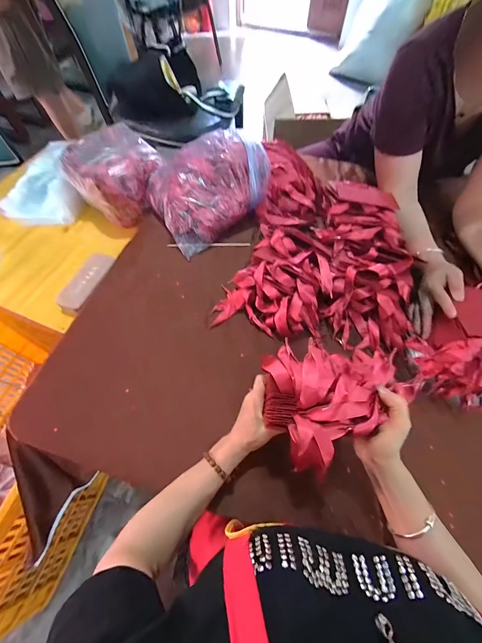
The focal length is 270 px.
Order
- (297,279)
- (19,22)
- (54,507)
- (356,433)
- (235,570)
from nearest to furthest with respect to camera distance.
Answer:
(235,570) → (356,433) → (297,279) → (54,507) → (19,22)

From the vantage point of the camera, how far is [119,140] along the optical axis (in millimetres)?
696

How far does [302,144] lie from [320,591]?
1429mm

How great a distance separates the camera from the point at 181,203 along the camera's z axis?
61.0 cm

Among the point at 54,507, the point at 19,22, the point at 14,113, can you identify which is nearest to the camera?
the point at 54,507

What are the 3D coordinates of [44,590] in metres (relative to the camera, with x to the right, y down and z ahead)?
(-0.528, 0.722, 0.731)

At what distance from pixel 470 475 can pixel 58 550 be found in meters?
0.990

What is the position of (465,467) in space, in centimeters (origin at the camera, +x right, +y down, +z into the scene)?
(36.8, 24.0, 44.6)

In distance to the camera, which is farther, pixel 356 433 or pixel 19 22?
pixel 19 22

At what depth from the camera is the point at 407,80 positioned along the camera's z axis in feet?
1.934

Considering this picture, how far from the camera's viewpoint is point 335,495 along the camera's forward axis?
0.421 metres

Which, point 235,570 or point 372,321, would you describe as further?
point 372,321

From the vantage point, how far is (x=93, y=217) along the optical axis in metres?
0.789

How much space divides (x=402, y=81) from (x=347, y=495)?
83.5cm

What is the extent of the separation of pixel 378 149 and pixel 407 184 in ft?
0.372

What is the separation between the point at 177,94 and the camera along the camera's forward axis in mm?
1045

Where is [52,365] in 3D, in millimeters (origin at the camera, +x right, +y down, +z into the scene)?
(-325, 77, 469)

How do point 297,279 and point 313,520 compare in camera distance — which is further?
point 297,279

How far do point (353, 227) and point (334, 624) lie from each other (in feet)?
2.046

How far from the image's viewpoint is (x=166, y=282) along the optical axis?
60.6 centimetres

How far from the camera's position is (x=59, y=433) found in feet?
1.474

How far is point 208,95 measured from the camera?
1.176m

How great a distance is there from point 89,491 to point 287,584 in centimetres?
87.6
